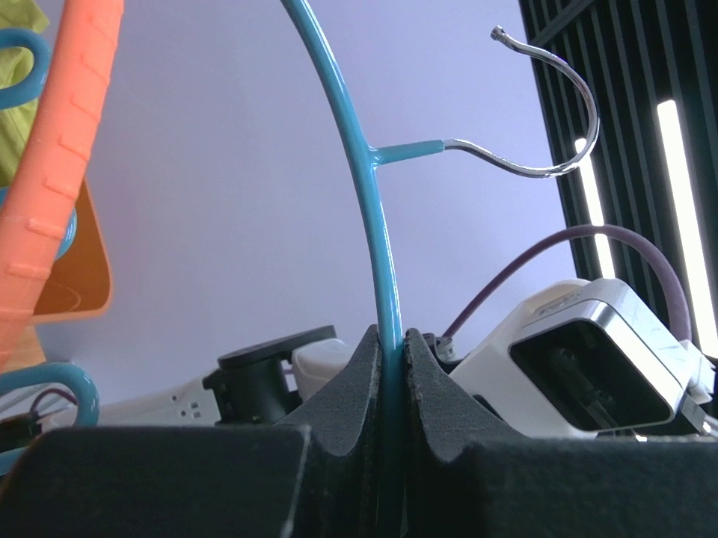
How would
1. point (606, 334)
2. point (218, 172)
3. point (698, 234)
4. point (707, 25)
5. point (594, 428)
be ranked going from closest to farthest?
point (606, 334)
point (594, 428)
point (218, 172)
point (707, 25)
point (698, 234)

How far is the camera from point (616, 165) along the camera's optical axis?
8.606ft

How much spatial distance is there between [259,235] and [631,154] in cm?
235.4

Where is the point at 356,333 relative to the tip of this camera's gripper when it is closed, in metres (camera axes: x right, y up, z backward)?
(-0.014, -0.098, -0.739)

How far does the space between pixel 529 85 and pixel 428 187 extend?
0.882 feet

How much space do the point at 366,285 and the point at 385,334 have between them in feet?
2.494

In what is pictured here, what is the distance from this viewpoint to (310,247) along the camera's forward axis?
2.868 ft

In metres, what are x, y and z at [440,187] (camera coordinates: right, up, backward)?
(0.150, 0.149, -0.881)

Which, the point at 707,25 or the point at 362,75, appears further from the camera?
the point at 707,25

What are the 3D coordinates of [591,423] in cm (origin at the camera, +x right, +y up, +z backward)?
(7.9, -5.2, -15.7)

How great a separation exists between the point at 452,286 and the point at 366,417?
832 millimetres

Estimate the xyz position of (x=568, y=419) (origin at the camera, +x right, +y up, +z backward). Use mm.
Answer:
(72, -52, -160)

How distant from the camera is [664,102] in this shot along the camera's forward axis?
218.3cm

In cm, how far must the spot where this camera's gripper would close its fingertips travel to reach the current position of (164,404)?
44.5

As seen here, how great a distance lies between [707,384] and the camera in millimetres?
145

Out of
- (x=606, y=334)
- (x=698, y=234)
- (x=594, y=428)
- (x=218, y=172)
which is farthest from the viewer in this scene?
(x=698, y=234)

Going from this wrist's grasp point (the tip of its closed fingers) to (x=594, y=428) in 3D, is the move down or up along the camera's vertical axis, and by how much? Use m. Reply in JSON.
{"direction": "down", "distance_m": 0.034}

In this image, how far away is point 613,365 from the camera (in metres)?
0.141

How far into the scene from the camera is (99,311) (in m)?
0.682

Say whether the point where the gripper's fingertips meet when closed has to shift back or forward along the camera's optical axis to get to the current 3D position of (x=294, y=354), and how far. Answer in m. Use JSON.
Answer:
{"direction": "forward", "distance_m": 0.341}

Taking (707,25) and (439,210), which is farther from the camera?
(707,25)

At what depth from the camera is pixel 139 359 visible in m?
0.870

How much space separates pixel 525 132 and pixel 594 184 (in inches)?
88.35

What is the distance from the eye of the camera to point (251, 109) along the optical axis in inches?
33.58

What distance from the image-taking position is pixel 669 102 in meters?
2.164

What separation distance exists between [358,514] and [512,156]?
911 millimetres

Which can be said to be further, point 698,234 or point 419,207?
point 698,234
